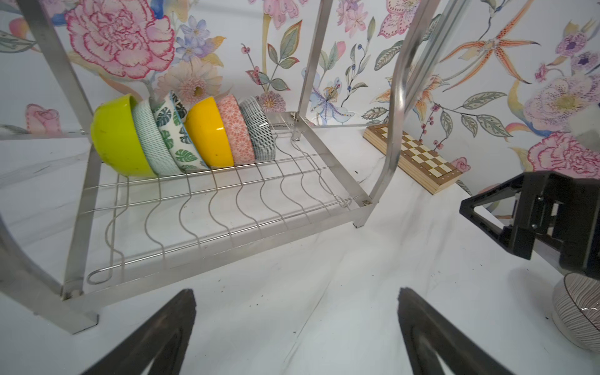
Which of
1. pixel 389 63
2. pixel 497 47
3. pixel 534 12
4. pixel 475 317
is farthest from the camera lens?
pixel 389 63

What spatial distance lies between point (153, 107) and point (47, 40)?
0.407 feet

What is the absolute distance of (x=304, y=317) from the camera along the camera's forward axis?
0.872 ft

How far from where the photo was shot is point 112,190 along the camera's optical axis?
0.34m

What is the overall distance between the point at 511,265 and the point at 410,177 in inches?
9.42

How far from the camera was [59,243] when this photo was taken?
26.7 centimetres

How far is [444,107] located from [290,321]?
2.259ft

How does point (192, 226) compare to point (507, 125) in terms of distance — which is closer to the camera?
point (192, 226)

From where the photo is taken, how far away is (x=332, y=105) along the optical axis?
25.89 inches

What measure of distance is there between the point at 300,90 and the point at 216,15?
0.818 ft

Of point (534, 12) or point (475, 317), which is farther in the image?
point (534, 12)

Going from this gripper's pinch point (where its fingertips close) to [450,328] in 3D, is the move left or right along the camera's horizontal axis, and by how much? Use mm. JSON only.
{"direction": "right", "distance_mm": 52}

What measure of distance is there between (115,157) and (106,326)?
180 mm

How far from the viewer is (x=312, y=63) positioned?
0.42 m

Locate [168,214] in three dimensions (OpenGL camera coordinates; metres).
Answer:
(-0.199, -0.046, -0.326)

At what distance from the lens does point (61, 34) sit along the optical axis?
0.35 m

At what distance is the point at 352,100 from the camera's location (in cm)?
67.2

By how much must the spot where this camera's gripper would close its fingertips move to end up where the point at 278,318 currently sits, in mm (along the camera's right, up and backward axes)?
(-22, -106, -165)

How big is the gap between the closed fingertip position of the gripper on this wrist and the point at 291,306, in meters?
0.20

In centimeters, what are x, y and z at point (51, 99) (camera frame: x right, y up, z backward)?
(-45.5, 14.5, -39.0)

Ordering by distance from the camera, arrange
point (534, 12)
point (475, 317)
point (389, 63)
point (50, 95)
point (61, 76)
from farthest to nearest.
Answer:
point (389, 63) → point (534, 12) → point (50, 95) → point (475, 317) → point (61, 76)

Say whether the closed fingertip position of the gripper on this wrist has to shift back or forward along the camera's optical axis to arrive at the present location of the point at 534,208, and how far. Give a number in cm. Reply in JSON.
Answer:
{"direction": "forward", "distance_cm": 7.0}

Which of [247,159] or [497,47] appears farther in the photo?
[497,47]

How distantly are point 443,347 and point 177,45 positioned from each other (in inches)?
21.30

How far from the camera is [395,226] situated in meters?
0.41

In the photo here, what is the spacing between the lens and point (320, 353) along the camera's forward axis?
244 millimetres

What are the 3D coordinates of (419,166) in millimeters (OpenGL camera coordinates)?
(300, 37, -515)
